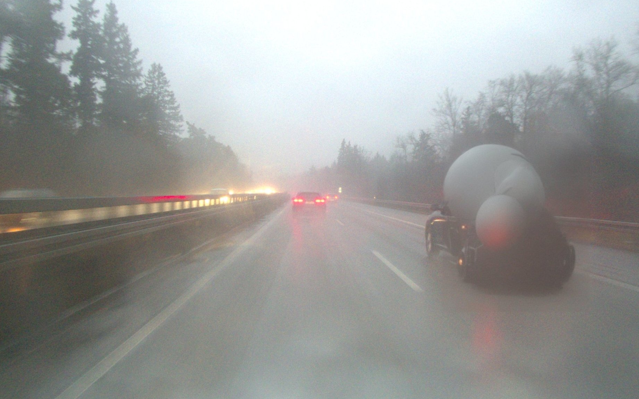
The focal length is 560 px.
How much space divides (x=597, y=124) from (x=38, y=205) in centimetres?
868

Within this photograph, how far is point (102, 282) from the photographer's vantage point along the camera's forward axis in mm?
7580

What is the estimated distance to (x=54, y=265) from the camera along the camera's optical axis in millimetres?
9131

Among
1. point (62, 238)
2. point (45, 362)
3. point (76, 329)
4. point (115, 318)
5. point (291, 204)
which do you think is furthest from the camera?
point (291, 204)

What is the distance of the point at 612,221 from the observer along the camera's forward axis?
362 inches

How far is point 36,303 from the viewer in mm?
5884

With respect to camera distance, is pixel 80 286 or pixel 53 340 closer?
pixel 53 340

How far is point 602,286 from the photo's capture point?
362 inches

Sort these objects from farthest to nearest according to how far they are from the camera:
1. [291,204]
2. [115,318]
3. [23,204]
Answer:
[291,204] → [23,204] → [115,318]

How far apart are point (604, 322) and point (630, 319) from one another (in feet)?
1.24

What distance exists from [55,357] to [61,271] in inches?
157

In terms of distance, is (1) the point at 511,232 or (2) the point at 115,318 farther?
(1) the point at 511,232

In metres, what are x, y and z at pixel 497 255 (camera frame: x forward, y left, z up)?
(9.25, -2.93, -0.88)

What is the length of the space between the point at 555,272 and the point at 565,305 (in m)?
0.52

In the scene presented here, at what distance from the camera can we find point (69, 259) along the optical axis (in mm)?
10560

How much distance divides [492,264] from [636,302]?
87.4 inches

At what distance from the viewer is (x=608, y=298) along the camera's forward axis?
904cm

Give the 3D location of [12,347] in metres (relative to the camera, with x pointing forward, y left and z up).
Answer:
(5.09, 2.76, -1.27)

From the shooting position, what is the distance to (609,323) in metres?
8.99

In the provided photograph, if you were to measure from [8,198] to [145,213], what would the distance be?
6488 mm

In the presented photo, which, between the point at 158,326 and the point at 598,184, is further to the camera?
the point at 598,184

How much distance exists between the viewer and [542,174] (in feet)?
30.0

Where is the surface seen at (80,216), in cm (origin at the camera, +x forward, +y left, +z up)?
(1026, 434, -30)
